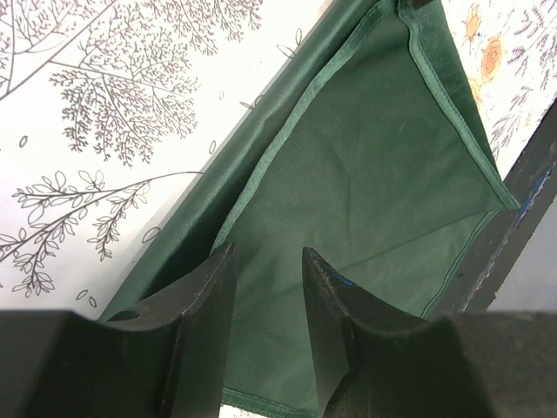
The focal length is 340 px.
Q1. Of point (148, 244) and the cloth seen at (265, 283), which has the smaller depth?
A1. point (148, 244)

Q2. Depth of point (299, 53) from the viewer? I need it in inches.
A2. 5.9 in

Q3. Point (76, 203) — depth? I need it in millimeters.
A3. 120 mm

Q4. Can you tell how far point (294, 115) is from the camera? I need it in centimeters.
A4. 15.6 cm

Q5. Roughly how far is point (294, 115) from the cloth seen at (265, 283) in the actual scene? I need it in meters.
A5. 0.085 m

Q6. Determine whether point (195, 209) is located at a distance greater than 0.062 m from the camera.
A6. yes

